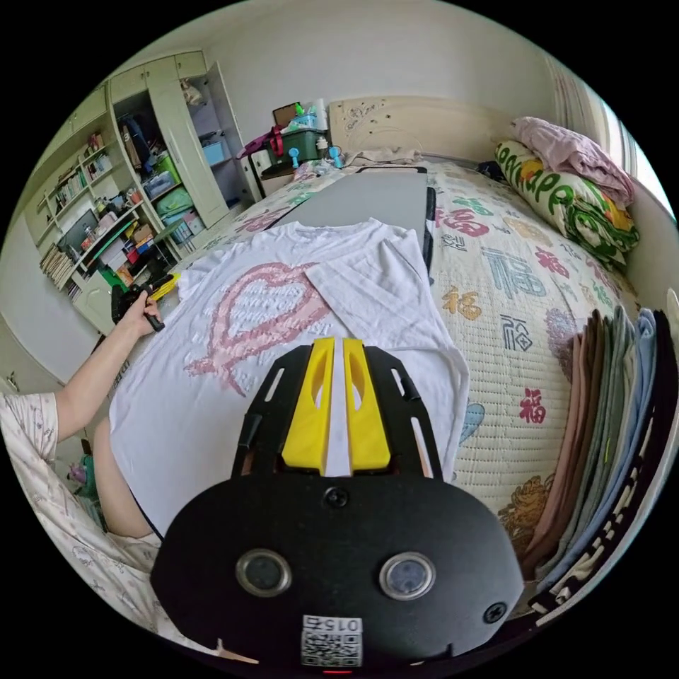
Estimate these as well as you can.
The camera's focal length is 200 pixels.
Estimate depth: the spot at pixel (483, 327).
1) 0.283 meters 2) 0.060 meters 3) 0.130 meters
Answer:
1
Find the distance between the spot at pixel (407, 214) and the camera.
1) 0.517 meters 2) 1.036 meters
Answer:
1
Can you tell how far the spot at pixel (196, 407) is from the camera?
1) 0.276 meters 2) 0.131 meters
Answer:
1
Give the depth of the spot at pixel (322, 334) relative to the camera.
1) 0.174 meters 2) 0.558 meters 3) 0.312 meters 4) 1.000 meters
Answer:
3
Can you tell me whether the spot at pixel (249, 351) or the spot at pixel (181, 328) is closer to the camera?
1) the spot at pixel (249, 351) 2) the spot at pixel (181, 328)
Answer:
1
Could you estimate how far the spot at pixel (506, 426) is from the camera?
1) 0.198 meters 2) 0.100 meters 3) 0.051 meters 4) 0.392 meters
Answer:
1
